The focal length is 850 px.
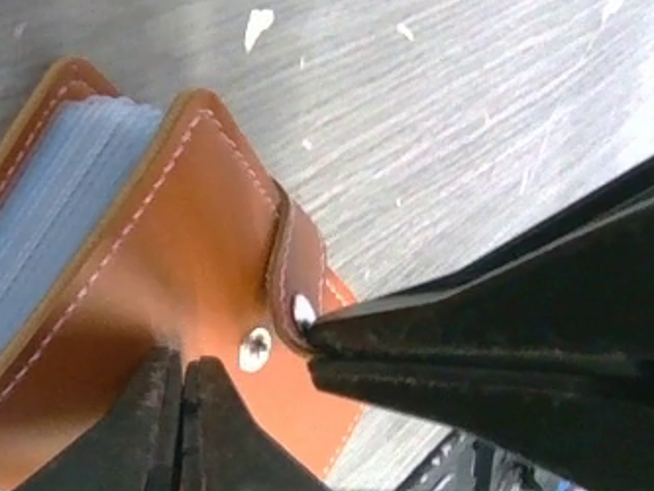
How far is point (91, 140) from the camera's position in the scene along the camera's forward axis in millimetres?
136

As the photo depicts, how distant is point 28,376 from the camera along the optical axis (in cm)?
11.9

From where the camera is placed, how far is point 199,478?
0.09 m

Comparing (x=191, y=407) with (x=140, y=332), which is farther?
(x=140, y=332)

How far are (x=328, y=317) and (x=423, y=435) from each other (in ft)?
0.62

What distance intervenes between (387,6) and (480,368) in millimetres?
128

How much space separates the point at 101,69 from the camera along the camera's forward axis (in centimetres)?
15.3

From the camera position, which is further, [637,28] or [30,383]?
[637,28]

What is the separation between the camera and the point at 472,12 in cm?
27.0

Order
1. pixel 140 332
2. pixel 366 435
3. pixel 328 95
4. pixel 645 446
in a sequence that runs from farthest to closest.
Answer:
pixel 366 435, pixel 328 95, pixel 140 332, pixel 645 446

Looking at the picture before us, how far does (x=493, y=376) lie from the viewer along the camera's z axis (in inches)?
4.97

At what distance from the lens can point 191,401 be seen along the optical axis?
0.371ft

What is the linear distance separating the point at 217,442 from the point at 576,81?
0.30 m

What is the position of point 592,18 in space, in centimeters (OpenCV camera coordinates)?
(10.1, -8.8, 35.4)

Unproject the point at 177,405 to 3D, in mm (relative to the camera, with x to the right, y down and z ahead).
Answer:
(-20, 22, 113)

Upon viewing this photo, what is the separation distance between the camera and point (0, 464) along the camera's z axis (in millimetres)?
123

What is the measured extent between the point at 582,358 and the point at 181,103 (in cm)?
6.9

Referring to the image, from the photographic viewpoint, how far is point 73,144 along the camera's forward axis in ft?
0.45

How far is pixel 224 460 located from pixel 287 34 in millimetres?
127

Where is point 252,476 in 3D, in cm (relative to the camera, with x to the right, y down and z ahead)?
(-0.8, 2.4, 8.7)

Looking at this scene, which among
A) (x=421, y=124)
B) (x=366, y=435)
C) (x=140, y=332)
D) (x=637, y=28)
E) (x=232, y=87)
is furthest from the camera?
(x=637, y=28)

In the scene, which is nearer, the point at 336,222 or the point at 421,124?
the point at 336,222

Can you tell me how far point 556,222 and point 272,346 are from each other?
0.189 feet
